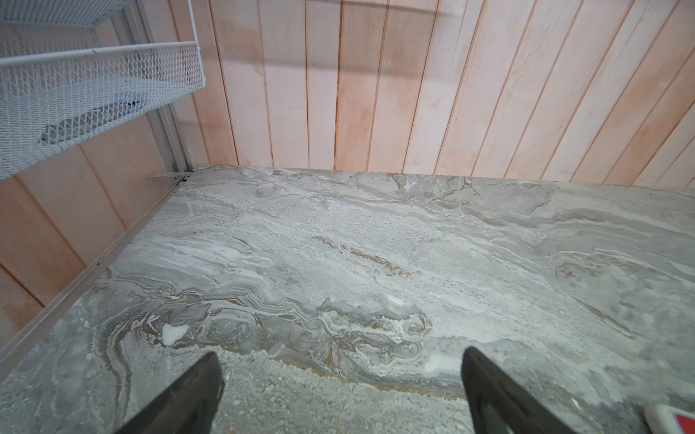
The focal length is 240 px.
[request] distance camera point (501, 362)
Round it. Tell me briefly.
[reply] Point (501, 362) is at a depth of 21 centimetres.
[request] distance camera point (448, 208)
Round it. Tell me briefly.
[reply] Point (448, 208) is at a depth of 38 centimetres.
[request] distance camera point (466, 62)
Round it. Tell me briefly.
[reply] Point (466, 62) is at a depth of 39 centimetres.
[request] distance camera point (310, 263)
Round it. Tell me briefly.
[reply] Point (310, 263) is at a depth of 28 centimetres.
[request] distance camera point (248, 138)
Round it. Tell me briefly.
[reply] Point (248, 138) is at a depth of 45 centimetres.
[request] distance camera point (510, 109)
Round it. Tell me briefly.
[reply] Point (510, 109) is at a depth of 43 centimetres.
